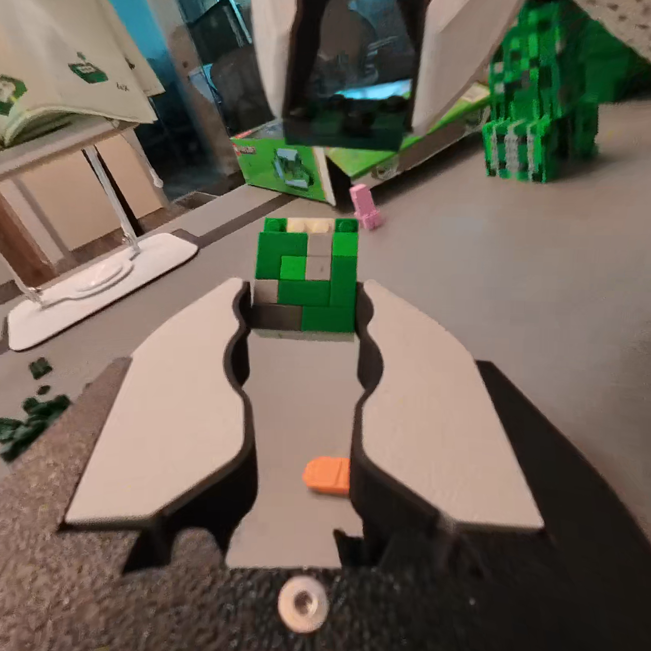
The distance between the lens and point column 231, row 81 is 129.0 inches.
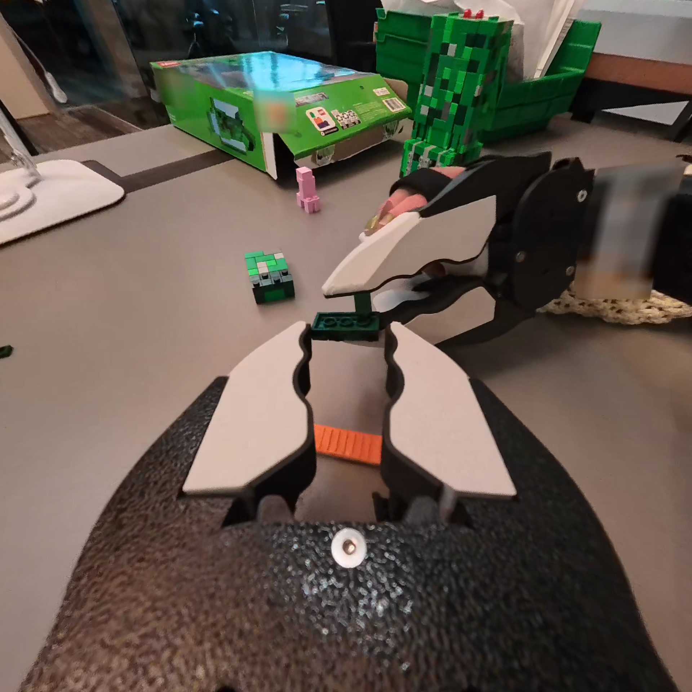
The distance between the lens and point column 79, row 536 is 5.4 inches.
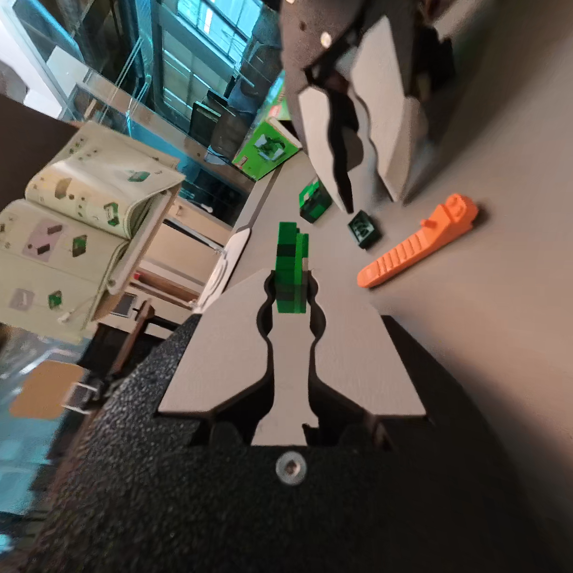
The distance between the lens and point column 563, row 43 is 5.0 inches.
